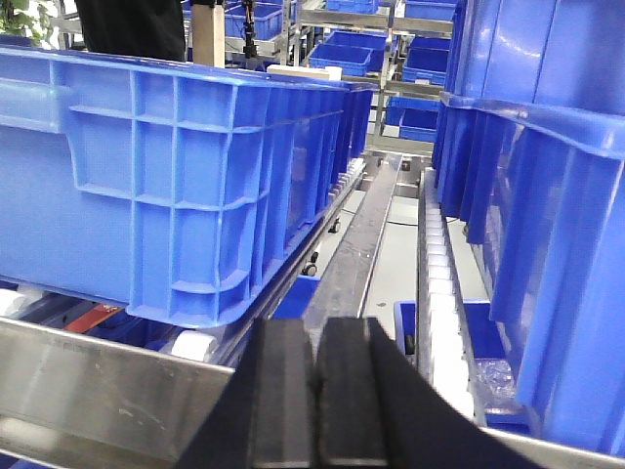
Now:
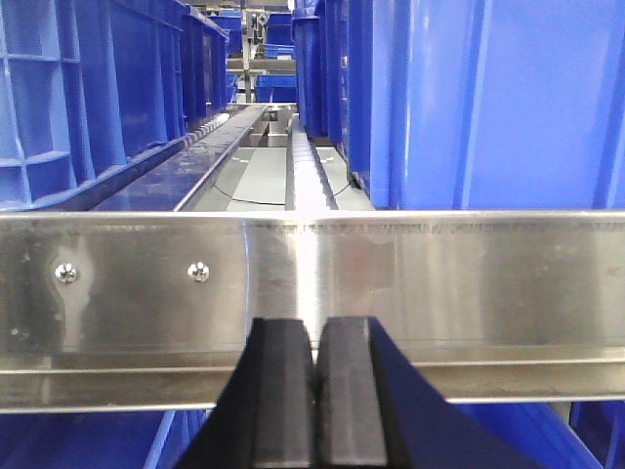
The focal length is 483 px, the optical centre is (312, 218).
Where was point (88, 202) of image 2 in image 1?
[253, 307]
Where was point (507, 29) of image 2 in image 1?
out of view
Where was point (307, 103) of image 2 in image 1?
[447, 182]
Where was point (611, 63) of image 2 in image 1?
out of view
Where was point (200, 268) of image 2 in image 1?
hidden
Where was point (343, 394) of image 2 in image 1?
moved
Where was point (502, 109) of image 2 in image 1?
out of view
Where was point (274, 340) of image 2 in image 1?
on the gripper
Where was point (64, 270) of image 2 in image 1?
hidden
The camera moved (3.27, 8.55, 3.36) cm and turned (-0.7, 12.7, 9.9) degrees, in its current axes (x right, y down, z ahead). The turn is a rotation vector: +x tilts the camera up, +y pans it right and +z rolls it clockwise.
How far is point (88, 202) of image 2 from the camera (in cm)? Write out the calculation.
In image 1: (253, 307)
Lens distortion: small
With the camera's turn undone = (253, 307) rotated by (0.7, -12.7, -9.9) degrees = (157, 324)
Shift in y = 324 - 202 = 122 px
Pixels from centre = 324 - 218 = 106 px
Depth = (focal length * move down - pixels from centre * move ahead) / shift = (483 * 8.55 - 106 * 3.36) / 122 = (4129.65 - 356.16) / 122 = 3773.49 / 122 = 30.9 cm
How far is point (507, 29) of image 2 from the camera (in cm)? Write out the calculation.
In image 1: out of view, so can't triangulate
Estimated depth: about 21.4 cm
